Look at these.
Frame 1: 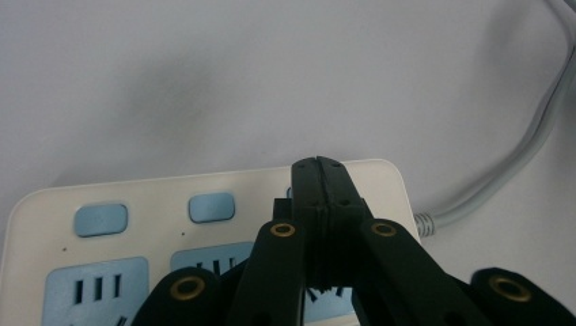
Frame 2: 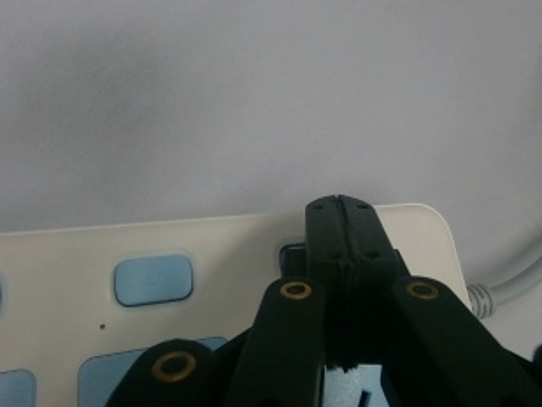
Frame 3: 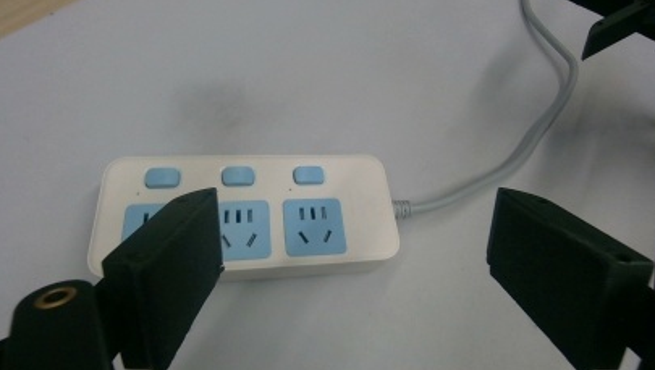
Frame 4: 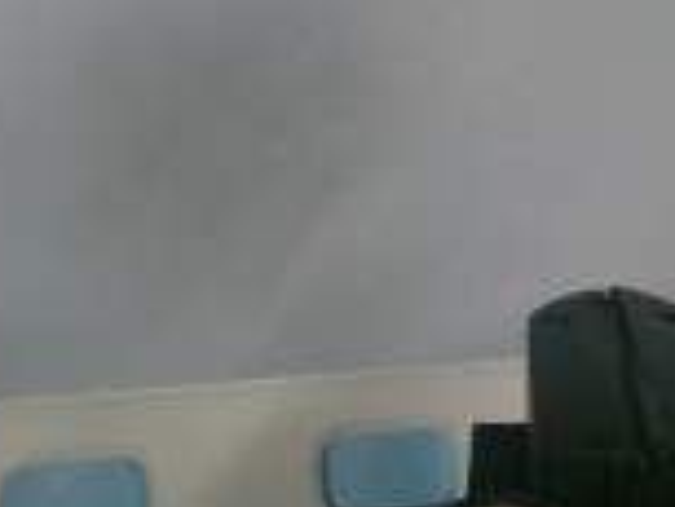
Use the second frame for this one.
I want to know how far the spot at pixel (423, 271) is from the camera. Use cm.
The spot at pixel (423, 271) sits about 11.5cm away.
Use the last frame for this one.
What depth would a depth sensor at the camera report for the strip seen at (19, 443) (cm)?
About 14.1cm.
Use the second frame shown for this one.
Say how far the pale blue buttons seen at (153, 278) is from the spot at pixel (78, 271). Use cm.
About 1.8cm.
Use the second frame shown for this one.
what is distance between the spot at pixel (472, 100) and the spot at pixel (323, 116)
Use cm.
~8.2cm
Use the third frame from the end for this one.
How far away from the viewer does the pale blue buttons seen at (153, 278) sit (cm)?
10.0cm.
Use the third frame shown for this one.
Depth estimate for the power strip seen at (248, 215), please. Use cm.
That's 19.9cm.
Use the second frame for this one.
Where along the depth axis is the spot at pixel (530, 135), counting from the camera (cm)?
It's 18.3cm away.
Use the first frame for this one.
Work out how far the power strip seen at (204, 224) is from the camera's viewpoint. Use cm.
Looks like 12.4cm.
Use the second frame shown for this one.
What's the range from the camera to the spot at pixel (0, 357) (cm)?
About 9.0cm.
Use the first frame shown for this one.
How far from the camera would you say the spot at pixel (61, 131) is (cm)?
15.5cm.
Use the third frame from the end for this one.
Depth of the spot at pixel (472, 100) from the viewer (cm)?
Close to 18.2cm.
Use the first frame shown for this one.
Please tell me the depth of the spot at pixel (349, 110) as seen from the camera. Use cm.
Somewhere near 19.1cm.
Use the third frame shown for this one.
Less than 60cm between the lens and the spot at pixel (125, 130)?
Yep.
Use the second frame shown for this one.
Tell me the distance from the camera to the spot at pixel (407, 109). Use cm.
It's roughly 17.2cm from the lens.
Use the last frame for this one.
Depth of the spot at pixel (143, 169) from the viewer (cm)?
Roughly 18.9cm.
